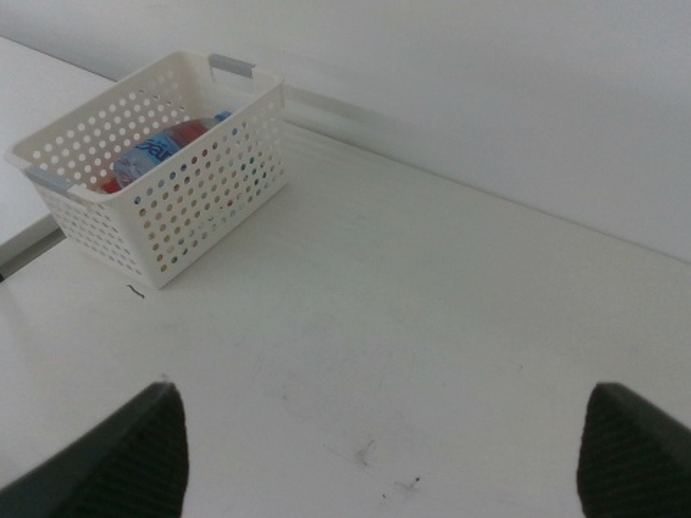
Operator: Need to know if point (426, 360) is further from the camera than point (336, 41). Answer yes or no.
Robot: no
Operator: Check if point (632, 102) is closer to camera than point (529, 229). Answer yes or no.
Robot: yes
Operator: Camera distance of point (369, 43)? Answer in a sentence.
Robot: The camera depth at point (369, 43) is 772 millimeters.
